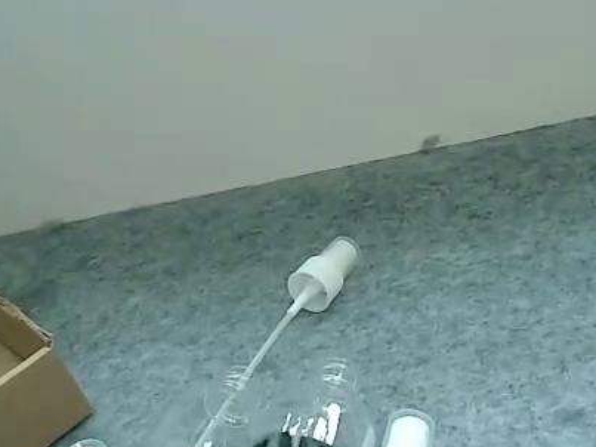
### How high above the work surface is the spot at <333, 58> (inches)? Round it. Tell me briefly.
Its height is 3 inches.

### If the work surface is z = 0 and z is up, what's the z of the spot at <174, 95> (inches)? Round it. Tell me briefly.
It's 3 inches up.

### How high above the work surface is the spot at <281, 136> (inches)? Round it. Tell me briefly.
Its height is 1 inch.

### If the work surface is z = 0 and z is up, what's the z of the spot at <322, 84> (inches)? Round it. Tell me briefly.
It's 2 inches up.

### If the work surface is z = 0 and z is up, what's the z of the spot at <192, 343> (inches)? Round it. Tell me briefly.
It's 0 inches up.

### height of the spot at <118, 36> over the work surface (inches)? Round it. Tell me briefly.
Its height is 4 inches.

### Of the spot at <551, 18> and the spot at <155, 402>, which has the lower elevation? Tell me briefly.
The spot at <155, 402> is lower.

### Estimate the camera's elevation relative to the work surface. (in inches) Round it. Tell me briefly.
It's 8 inches up.

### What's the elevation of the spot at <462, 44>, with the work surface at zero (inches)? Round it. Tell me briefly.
Its height is 2 inches.

